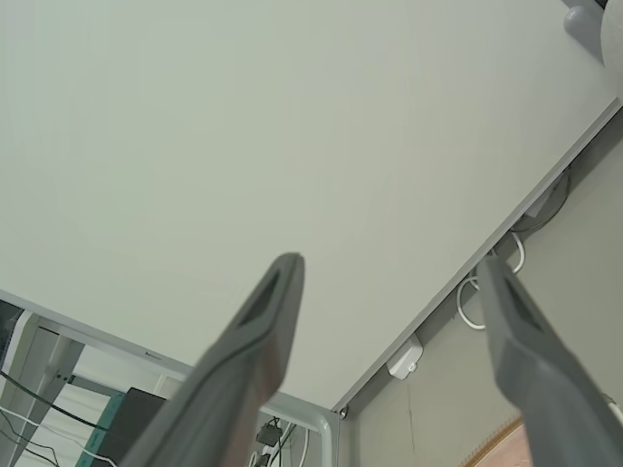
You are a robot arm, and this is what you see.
Question: Please compute the straight-line distance between the spot at (507,68) and the spot at (188,138). I need it in centimeters. No need to be exact.
Answer: 51 cm

Question: Please compute the straight-line distance between the spot at (227,111) and the spot at (138,262). I need it in centimeters. No need to be exact.
Answer: 34 cm

Question: Please compute the straight-line distance between the spot at (445,445) and the spot at (225,212). I need it in centimeters. No need to be exact.
Answer: 57 cm

Question: Now determine: the spot at (188,138) or the spot at (138,262), which is farther from the camera?
Answer: The spot at (138,262)

